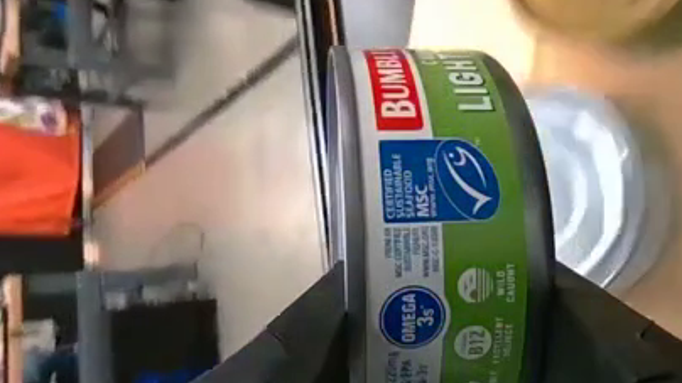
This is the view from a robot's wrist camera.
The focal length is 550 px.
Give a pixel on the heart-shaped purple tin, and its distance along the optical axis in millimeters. can't see any heart-shaped purple tin
The green-labelled tin at pixel (439, 238) — depth (millimeters)? No need to be exact. Leave out the unit. 83
